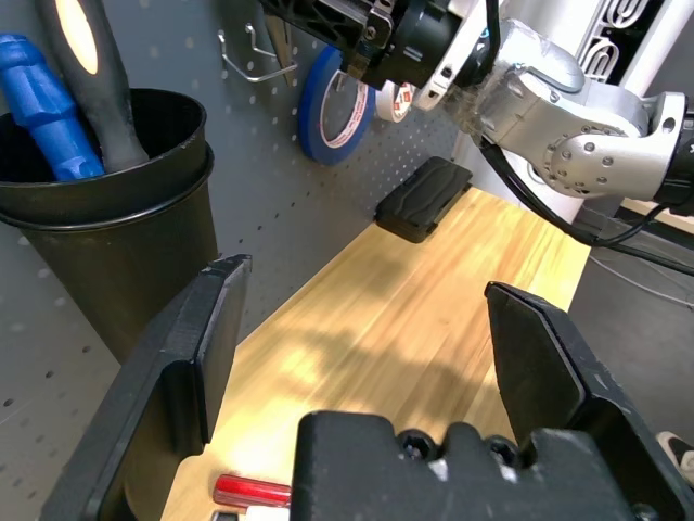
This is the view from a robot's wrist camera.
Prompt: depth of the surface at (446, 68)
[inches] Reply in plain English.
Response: The range from the camera to the surface at (446, 68) is 9.4 inches.

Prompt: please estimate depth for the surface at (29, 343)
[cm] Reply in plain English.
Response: The camera is separated from the surface at (29, 343) by 25.7 centimetres.

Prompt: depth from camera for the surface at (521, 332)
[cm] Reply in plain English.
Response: The z-distance from the camera to the surface at (521, 332) is 10.4 centimetres.

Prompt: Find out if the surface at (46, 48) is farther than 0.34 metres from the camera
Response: No

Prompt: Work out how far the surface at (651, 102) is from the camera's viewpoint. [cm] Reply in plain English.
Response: From where the picture was taken, the surface at (651, 102) is about 24.5 centimetres away.

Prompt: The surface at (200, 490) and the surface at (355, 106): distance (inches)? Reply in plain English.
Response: Going straight from the surface at (200, 490) to the surface at (355, 106) covers 15.1 inches.

